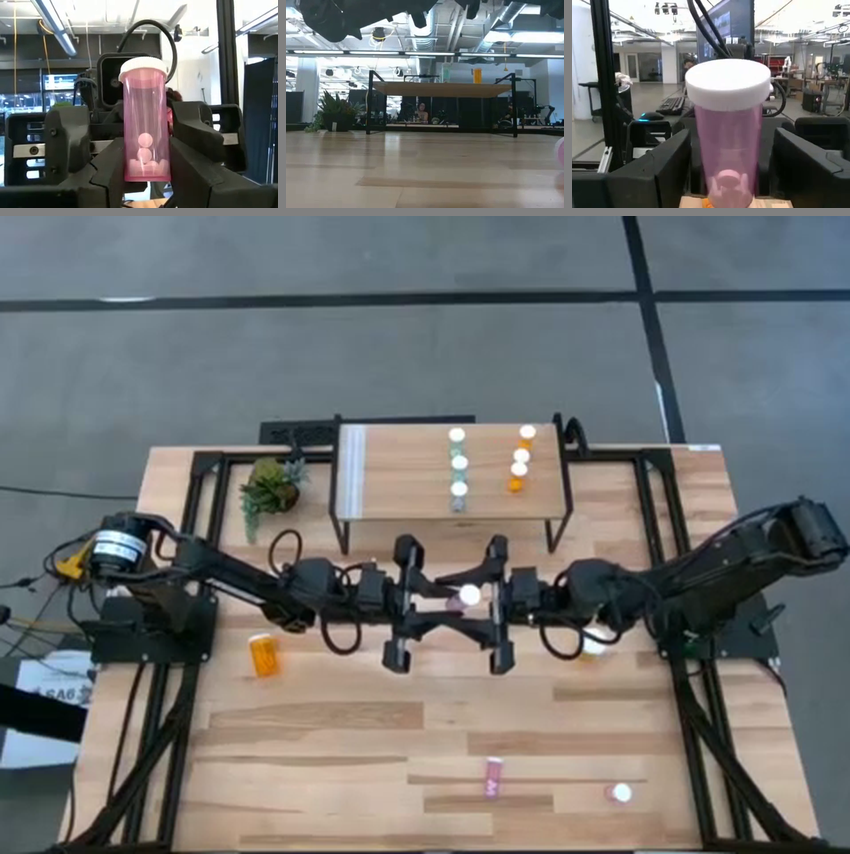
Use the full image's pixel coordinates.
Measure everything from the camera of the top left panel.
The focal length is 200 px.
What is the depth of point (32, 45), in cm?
420.9
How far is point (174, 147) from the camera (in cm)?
9.1
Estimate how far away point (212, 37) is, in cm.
442.9
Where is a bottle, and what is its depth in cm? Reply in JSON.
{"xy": [144, 122], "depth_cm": 9.8}
